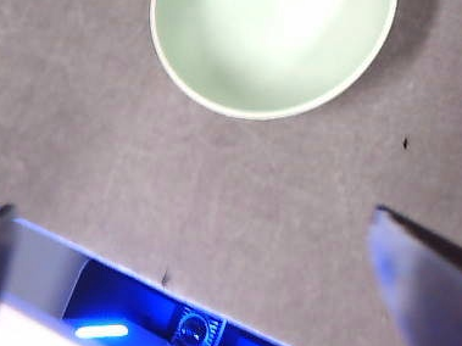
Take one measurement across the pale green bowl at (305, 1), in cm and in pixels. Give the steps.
Actual size ≈ 13.9 cm
Endpoints: (151, 1), (395, 1)
Size in the image = 395 − 151 = 244 px
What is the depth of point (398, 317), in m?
0.107
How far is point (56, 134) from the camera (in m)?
0.387
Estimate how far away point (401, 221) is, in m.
0.106
